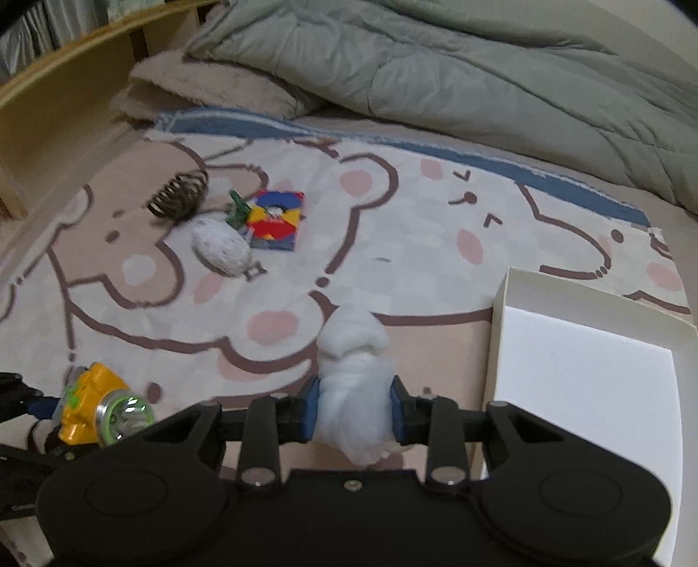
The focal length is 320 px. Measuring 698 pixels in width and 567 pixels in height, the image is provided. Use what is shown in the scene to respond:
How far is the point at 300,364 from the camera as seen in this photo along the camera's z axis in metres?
0.268

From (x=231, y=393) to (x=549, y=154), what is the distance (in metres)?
0.623

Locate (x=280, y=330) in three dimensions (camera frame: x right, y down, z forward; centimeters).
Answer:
(-6.9, 2.6, 28.9)

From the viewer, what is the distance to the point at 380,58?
0.495m

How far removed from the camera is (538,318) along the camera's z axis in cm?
29.0

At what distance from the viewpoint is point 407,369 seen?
10.41 inches

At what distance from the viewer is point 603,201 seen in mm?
408

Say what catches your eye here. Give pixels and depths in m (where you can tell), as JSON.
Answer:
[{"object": "wire ball", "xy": [179, 196]}, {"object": "card box", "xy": [274, 220], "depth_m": 0.360}, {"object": "white cotton wad", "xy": [353, 374], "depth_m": 0.125}, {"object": "grey-green duvet", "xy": [436, 65], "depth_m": 0.493}, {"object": "beige pillow", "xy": [210, 87], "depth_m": 0.478}, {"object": "white open box", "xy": [579, 370], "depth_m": 0.252}]

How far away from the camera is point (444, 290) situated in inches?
12.37

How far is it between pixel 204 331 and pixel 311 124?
481 mm

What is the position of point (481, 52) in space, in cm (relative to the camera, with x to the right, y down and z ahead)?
(25.8, -51.4, 48.3)

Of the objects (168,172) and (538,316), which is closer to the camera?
(538,316)

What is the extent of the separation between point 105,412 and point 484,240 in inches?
15.43

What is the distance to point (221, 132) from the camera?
0.492 m

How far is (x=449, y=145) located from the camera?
498mm

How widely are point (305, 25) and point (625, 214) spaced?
695mm

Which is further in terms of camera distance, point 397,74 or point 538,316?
point 397,74

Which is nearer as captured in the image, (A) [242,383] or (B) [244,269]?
(A) [242,383]
